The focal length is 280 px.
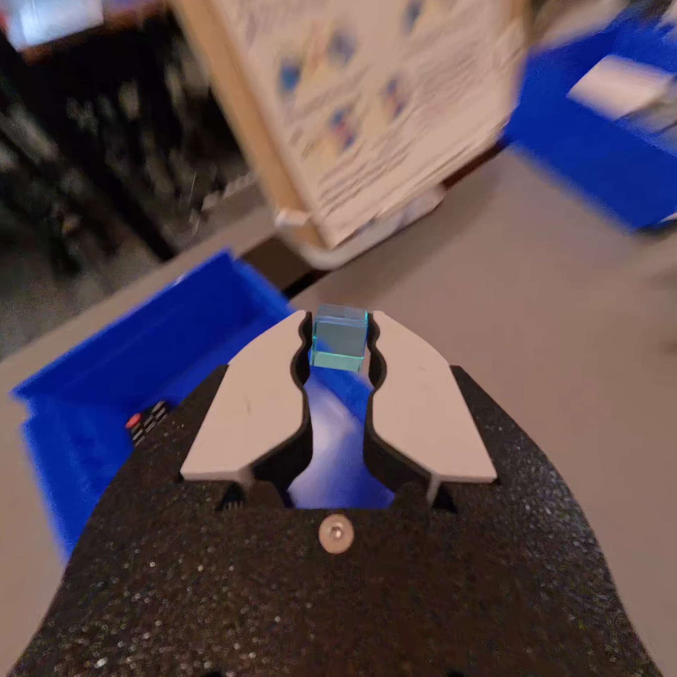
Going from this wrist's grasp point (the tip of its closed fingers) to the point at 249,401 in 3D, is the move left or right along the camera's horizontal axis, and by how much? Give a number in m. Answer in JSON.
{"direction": "left", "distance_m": 0.024}

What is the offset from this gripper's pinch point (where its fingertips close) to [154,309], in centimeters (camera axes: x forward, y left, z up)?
(12.7, 17.4, 1.7)

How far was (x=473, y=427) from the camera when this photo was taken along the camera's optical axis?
72 millimetres

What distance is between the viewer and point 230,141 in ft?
5.739

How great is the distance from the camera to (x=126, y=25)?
0.946 m

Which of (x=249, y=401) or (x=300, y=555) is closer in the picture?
(x=300, y=555)

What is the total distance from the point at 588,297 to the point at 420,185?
0.818 ft

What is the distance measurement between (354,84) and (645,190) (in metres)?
0.377

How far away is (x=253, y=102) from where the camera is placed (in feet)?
0.667

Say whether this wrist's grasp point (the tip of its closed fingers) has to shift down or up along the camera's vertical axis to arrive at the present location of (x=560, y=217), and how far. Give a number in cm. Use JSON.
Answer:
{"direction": "up", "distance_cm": 16.1}

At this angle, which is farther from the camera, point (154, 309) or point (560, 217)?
point (560, 217)

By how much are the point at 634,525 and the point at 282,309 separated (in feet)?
1.170

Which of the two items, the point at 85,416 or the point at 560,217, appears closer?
the point at 85,416

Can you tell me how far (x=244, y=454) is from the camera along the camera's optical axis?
6.6cm

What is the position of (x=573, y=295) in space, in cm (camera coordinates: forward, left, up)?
(34.8, -28.8, 5.3)

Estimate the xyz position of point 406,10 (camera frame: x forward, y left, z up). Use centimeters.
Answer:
(23.5, -5.6, 27.2)

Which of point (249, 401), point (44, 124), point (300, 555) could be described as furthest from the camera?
point (44, 124)

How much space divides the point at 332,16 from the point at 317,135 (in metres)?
0.076

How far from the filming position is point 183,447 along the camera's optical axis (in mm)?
67

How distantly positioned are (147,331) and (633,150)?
58.0 centimetres

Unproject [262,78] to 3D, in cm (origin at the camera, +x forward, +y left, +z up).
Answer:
(20.0, 5.4, 18.3)

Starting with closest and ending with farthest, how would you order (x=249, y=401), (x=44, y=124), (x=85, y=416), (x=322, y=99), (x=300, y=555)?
(x=300, y=555)
(x=249, y=401)
(x=322, y=99)
(x=85, y=416)
(x=44, y=124)

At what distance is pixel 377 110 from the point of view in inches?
9.96

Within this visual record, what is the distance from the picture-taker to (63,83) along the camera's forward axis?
1.002m

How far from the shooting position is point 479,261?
1.250 ft

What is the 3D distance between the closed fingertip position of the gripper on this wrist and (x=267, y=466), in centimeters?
8.9

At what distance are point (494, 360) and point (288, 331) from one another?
0.947 ft
